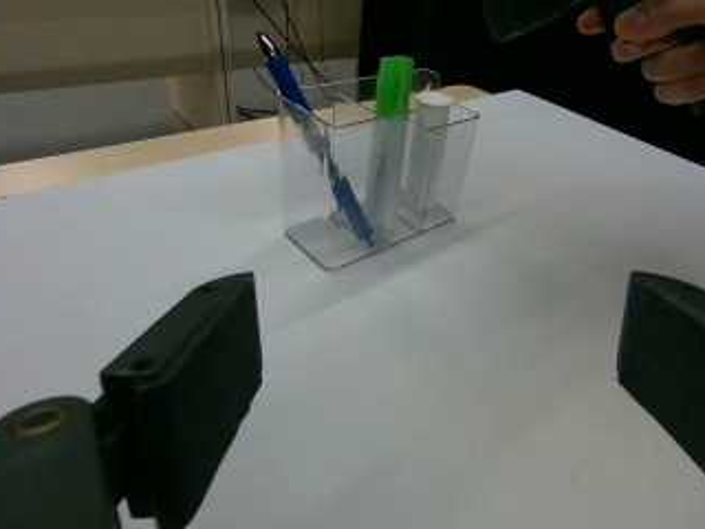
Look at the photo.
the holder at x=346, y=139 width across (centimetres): 13.0
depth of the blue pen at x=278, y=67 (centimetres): 27.7
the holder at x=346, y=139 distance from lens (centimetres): 26.4
